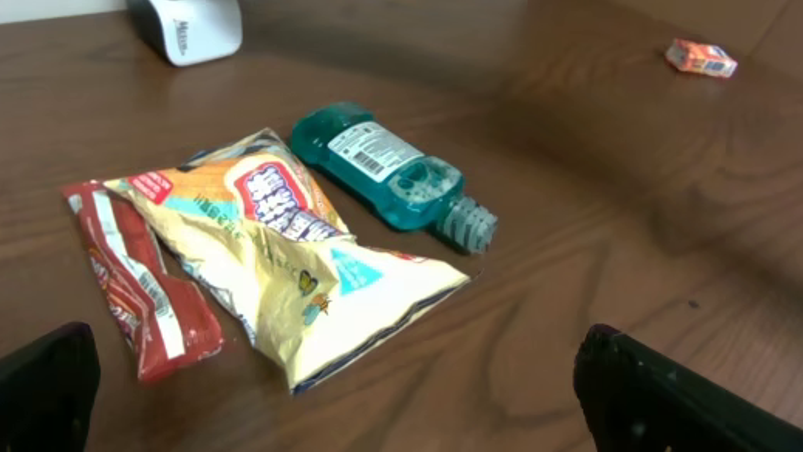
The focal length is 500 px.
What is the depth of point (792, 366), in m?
0.33
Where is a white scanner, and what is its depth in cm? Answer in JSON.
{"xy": [183, 8], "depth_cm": 49.1}
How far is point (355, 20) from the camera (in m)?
0.68
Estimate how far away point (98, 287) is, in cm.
30.4
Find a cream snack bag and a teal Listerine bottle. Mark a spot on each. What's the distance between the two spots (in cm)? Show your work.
Cream snack bag: pixel (321, 294), depth ≈ 24.5 cm
Teal Listerine bottle: pixel (410, 186), depth ≈ 36.4 cm
Difference across the image ≈ 8.0 cm
Depth difference = 36.4 - 24.5 = 11.9 cm
Total distance = √(difference across the image² + depth difference²) = √(8.0² + 11.9²) = 14.3 cm
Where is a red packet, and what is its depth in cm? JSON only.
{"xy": [169, 325], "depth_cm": 25.6}
